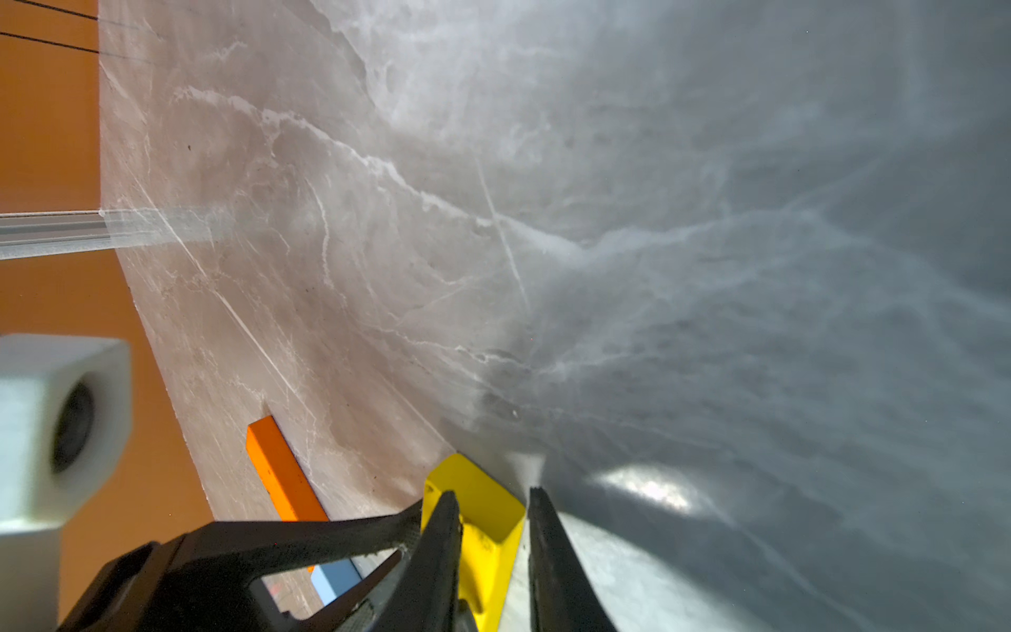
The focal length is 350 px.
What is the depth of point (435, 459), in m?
0.130
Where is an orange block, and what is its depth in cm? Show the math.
Pixel: (296, 503)
Opposite edges: (264, 485), (299, 466)
Size in the image = sqrt((299 - 264)^2 + (485 - 466)^2) = 40 px
Actual size ≈ 2.6 cm
Distance from the camera = focal length * actual size / size in the image = 350 * 2.6 / 40 = 22.8 cm
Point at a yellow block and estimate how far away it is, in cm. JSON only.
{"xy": [493, 512], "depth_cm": 10.3}
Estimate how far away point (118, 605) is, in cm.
10.1
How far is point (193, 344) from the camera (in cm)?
33.1
